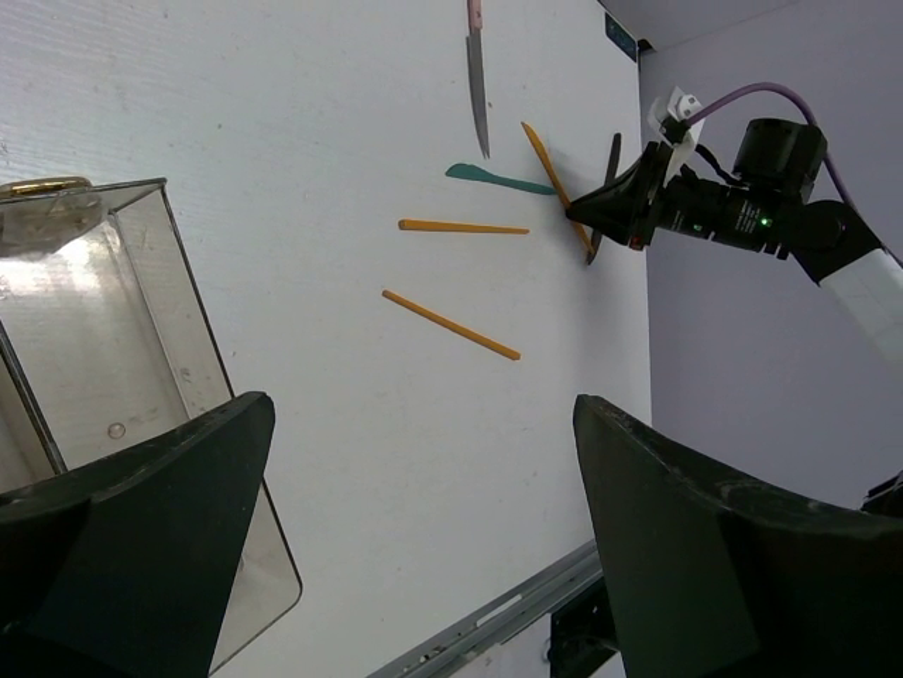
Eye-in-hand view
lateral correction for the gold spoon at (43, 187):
left 15 centimeters
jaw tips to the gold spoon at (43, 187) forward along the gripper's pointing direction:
10 centimeters
